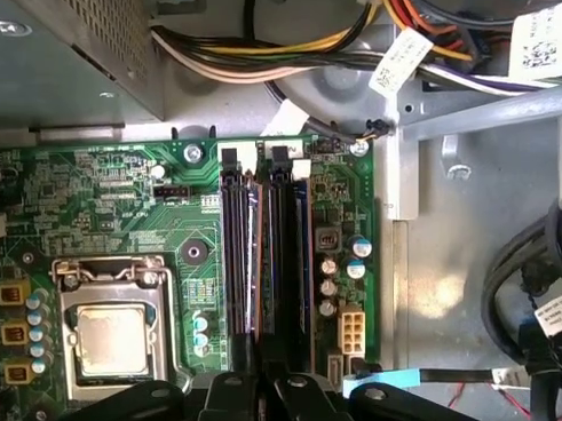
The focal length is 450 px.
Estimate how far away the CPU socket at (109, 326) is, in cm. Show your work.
Physical size: about 5.1 cm
Edges: (62, 332), (174, 318)
Size in pixels = sqrt((174 - 62)^2 + (332 - 318)^2) = 113 px
Distance from the camera = focal length * physical size / size in pixels = 450 * 5.1 / 113 = 20.3 cm
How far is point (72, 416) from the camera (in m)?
0.09
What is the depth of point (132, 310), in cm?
20.0
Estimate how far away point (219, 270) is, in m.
0.20
